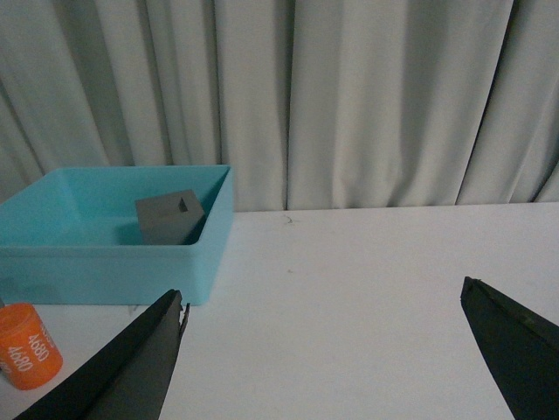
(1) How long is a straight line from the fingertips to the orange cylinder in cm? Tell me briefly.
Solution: The straight-line distance between the gripper tips and the orange cylinder is 36.8 cm.
